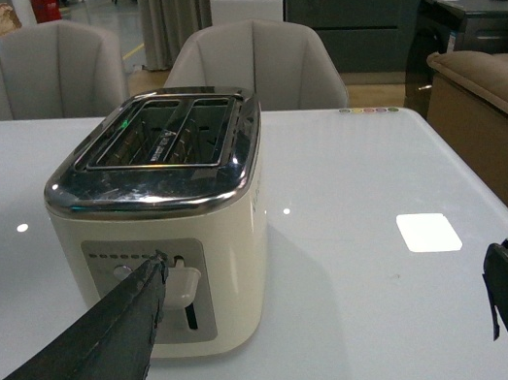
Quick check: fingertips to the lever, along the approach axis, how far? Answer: 10.9 centimeters
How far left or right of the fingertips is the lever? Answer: 7.0 centimeters to the left
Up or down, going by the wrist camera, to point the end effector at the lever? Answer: down
